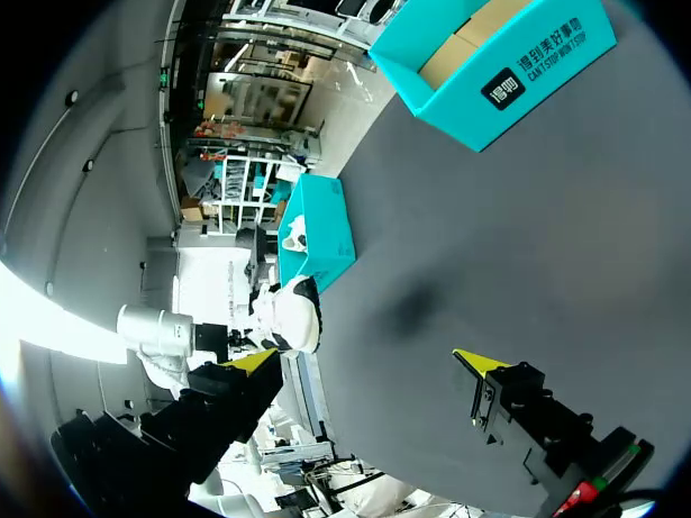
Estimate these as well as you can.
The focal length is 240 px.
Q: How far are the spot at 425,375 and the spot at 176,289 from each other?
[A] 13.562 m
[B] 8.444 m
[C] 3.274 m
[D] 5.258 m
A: [D] 5.258 m
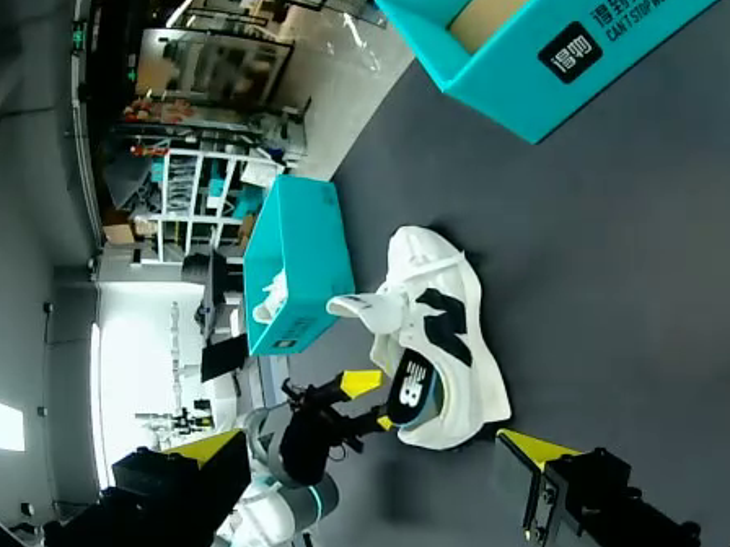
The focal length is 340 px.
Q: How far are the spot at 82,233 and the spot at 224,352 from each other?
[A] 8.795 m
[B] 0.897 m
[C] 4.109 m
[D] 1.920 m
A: [C] 4.109 m
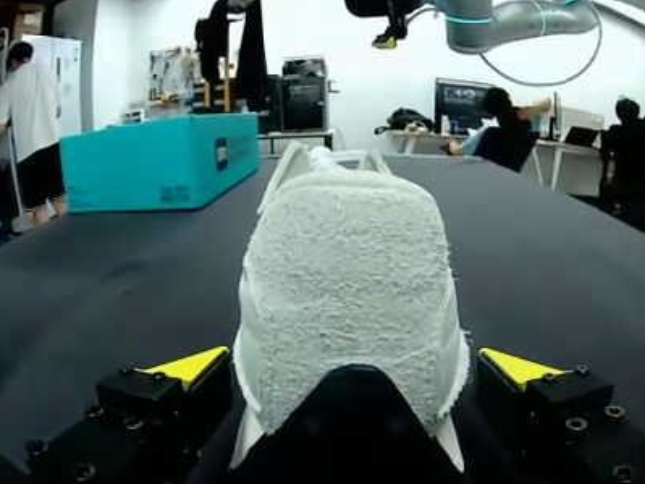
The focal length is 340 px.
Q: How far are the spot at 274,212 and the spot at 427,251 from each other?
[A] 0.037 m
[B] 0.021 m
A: [A] 0.037 m
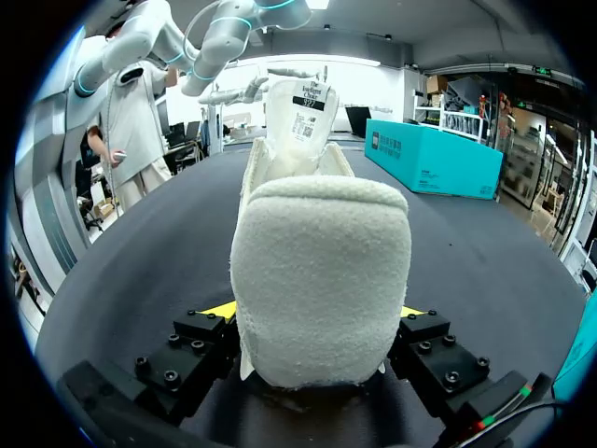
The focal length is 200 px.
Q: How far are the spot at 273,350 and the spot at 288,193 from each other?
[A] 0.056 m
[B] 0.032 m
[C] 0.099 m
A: [A] 0.056 m
